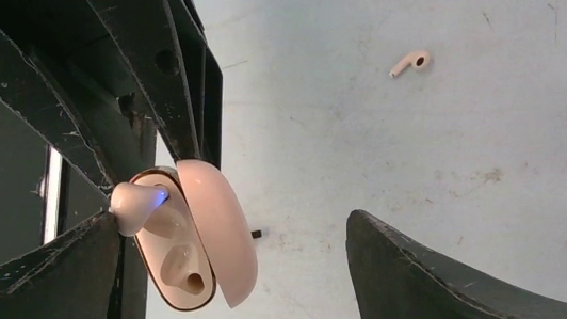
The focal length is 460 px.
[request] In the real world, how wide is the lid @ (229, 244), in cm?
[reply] 1.6cm
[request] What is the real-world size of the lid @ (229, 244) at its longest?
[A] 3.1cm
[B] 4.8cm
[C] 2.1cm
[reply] B
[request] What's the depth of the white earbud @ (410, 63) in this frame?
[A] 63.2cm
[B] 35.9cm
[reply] B
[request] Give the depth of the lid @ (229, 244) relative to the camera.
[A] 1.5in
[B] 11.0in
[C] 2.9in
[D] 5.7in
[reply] D
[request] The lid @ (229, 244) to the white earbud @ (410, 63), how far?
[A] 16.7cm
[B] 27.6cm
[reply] B
